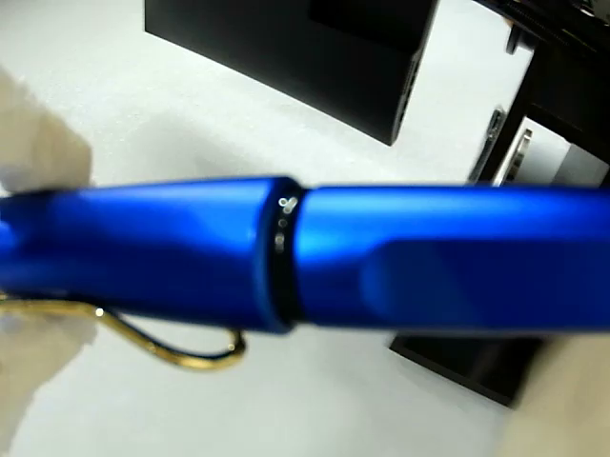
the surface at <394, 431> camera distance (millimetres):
200
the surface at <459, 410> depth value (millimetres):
205
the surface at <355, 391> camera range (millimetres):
209
